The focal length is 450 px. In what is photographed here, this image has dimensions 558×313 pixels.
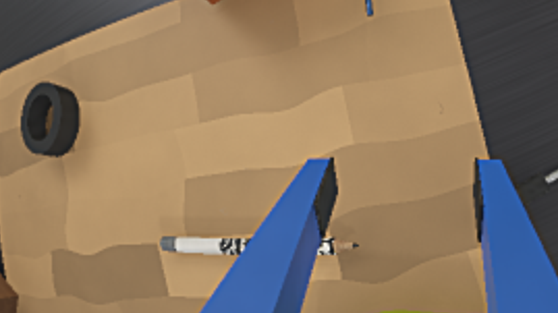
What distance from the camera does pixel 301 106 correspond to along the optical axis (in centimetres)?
23.8

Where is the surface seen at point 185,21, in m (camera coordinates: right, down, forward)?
(-0.062, -0.081, 0.272)

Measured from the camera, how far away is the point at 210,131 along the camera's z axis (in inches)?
10.17

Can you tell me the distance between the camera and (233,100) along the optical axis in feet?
0.834

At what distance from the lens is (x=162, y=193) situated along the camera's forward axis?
0.881ft

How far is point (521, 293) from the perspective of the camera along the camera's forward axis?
7.1 centimetres

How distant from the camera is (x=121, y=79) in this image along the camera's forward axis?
288 mm

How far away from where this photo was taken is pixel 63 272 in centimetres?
30.1

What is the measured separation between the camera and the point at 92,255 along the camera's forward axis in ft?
0.949
